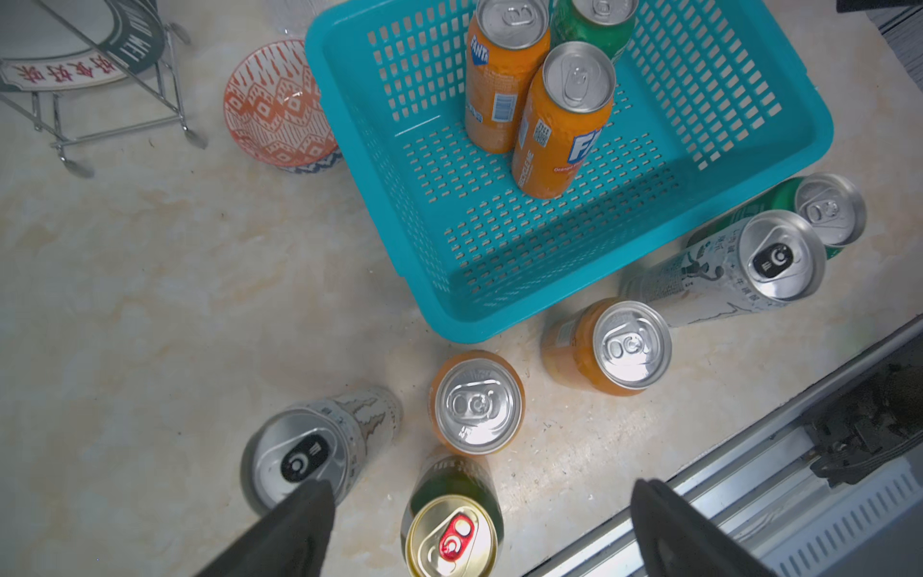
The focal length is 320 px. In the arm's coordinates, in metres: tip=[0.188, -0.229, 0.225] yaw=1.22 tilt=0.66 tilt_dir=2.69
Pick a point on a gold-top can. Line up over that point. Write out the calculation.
Gold-top can: at (453, 521)
Where the gripper would land: (460, 427)
Error right in the picture ~ -0.005 m
Error up in the picture ~ -0.047 m
Picture right, in the arm's axes = (cos(yaw), sin(yaw)) = (cos(1.22), sin(1.22)) = (0.344, 0.939)
Picture up, in the arm's axes = (-sin(yaw), cos(yaw)) = (-0.939, 0.344)
Move = error right * picture right + error up * picture up = -0.005 * (0.344, 0.939) + (-0.047) * (-0.939, 0.344) = (0.042, -0.021) m
Goal = tip + move = (0.188, -0.229) + (0.042, -0.021) = (0.230, -0.250) m
Distance to move = sqrt(0.042**2 + (-0.021)**2) = 0.047 m
Lined up before the move (within 0.02 m)? 0.047 >= 0.02, so no
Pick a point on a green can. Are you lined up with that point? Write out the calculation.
Green can: at (597, 22)
Where the gripper would land: (460, 427)
Error right in the picture ~ 0.102 m
Error up in the picture ~ 0.269 m
Picture right, in the arm's axes = (cos(yaw), sin(yaw)) = (cos(1.22), sin(1.22)) = (0.344, 0.939)
Picture up, in the arm's axes = (-sin(yaw), cos(yaw)) = (-0.939, 0.344)
Move = error right * picture right + error up * picture up = 0.102 * (0.344, 0.939) + 0.269 * (-0.939, 0.344) = (-0.218, 0.188) m
Goal = tip + move = (0.188, -0.229) + (-0.218, 0.188) = (-0.030, -0.041) m
Distance to move = sqrt((-0.218)**2 + 0.188**2) = 0.288 m
Lined up (within 0.02 m)? 0.288 >= 0.02, so no
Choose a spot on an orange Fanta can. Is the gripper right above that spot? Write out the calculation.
Orange Fanta can: at (568, 103)
Where the gripper would land: (460, 427)
Error right in the picture ~ 0.077 m
Error up in the picture ~ 0.206 m
Picture right, in the arm's axes = (cos(yaw), sin(yaw)) = (cos(1.22), sin(1.22)) = (0.344, 0.939)
Picture up, in the arm's axes = (-sin(yaw), cos(yaw)) = (-0.939, 0.344)
Move = error right * picture right + error up * picture up = 0.077 * (0.344, 0.939) + 0.206 * (-0.939, 0.344) = (-0.167, 0.143) m
Goal = tip + move = (0.188, -0.229) + (-0.167, 0.143) = (0.021, -0.086) m
Distance to move = sqrt((-0.167)**2 + 0.143**2) = 0.220 m
Lined up (within 0.02 m)? 0.220 >= 0.02, so no
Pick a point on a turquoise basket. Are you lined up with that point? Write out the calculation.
Turquoise basket: at (719, 123)
Where the gripper would land: (460, 427)
Error right in the picture ~ 0.248 m
Error up in the picture ~ 0.247 m
Picture right, in the arm's axes = (cos(yaw), sin(yaw)) = (cos(1.22), sin(1.22)) = (0.344, 0.939)
Picture up, in the arm's axes = (-sin(yaw), cos(yaw)) = (-0.939, 0.344)
Move = error right * picture right + error up * picture up = 0.248 * (0.344, 0.939) + 0.247 * (-0.939, 0.344) = (-0.147, 0.318) m
Goal = tip + move = (0.188, -0.229) + (-0.147, 0.318) = (0.041, 0.089) m
Distance to move = sqrt((-0.147)**2 + 0.318**2) = 0.350 m
Lined up (within 0.02 m)? 0.350 >= 0.02, so no
